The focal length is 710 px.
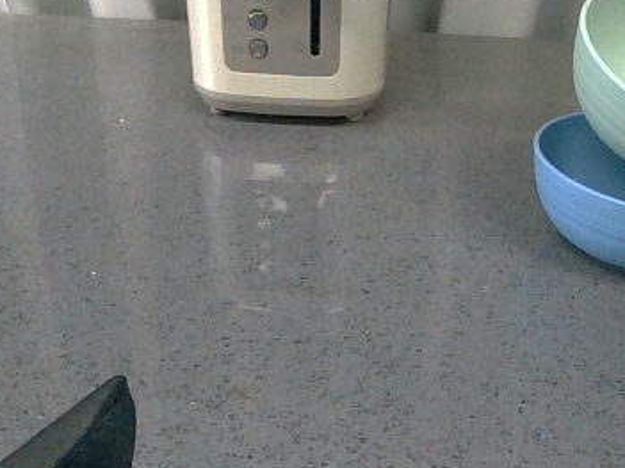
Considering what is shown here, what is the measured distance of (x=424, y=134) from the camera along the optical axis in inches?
21.74

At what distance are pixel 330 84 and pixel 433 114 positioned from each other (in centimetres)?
10.4

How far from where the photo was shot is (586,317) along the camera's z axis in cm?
35.4

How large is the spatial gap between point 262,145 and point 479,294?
22.7 cm

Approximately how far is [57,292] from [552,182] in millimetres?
265

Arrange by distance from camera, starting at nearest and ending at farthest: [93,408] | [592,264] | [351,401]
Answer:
1. [93,408]
2. [351,401]
3. [592,264]

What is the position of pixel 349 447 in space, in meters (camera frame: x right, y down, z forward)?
(0.015, 0.086, 0.282)

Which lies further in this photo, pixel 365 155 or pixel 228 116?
pixel 228 116

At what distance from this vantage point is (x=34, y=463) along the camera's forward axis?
0.08 meters

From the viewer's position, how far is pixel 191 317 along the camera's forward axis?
35.6cm

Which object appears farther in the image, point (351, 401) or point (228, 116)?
point (228, 116)

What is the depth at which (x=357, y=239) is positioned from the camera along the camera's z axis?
419 millimetres

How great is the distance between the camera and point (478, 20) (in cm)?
78.1

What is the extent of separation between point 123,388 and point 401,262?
30.7 cm

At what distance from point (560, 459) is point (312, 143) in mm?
318

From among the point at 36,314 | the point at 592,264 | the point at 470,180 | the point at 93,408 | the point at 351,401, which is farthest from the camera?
the point at 470,180

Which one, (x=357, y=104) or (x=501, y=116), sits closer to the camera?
(x=357, y=104)

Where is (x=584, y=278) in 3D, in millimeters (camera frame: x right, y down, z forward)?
(150, 25, 382)

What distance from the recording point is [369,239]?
0.42m

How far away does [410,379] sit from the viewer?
316 millimetres

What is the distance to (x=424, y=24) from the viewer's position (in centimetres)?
80.3

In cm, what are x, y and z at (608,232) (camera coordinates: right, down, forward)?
(15.1, -0.1, 35.5)

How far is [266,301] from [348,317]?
0.142 ft
